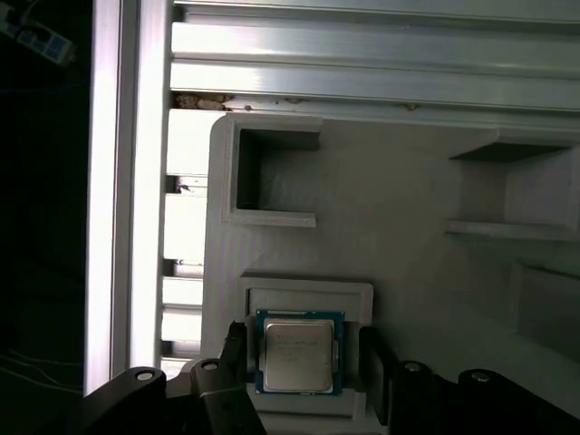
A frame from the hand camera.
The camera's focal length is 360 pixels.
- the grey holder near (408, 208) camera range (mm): 162
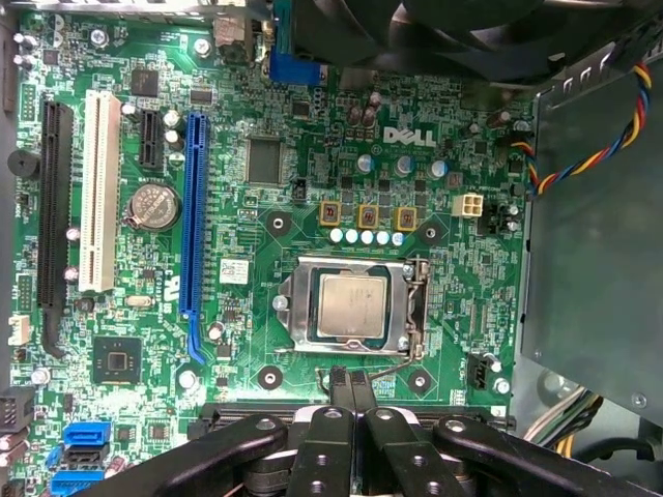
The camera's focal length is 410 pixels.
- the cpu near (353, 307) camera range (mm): 197
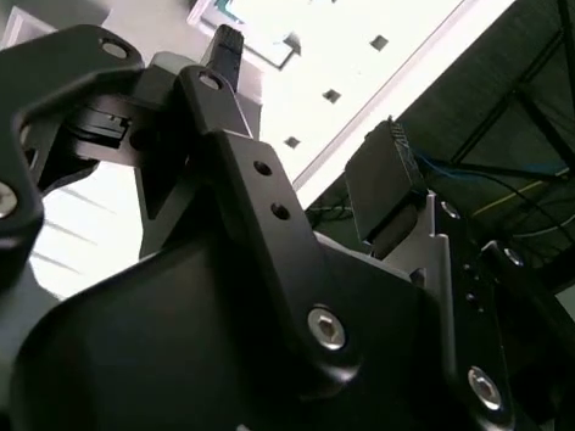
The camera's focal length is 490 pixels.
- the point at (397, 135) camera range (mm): 154
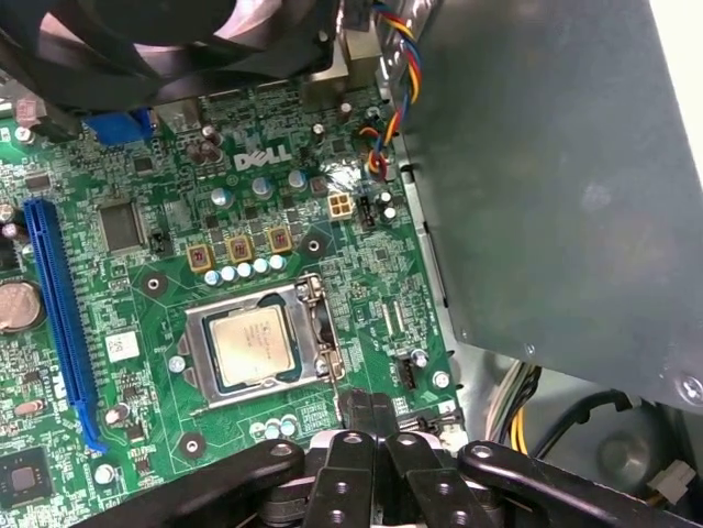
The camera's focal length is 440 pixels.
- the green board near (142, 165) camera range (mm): 200
